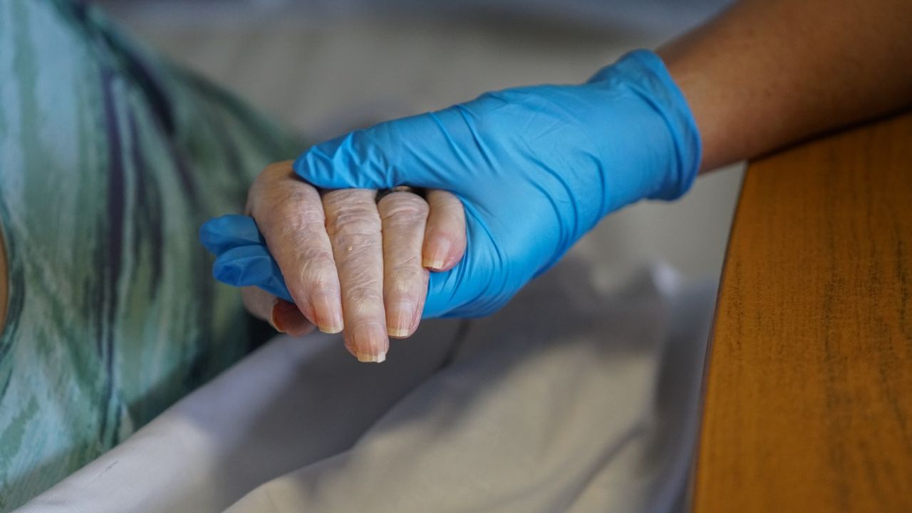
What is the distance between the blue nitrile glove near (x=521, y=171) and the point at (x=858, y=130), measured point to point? The distance is about 16.1 centimeters.
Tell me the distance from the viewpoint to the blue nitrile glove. 46.9 centimeters, roughly.
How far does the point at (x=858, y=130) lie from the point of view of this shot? Its depth is about 50.9 centimeters.
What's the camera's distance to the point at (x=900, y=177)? The point at (x=900, y=177) sits about 45.7 centimeters away.
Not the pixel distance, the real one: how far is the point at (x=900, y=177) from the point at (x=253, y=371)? 28.0 centimeters
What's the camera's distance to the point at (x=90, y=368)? Somewhere near 48.6 centimeters.
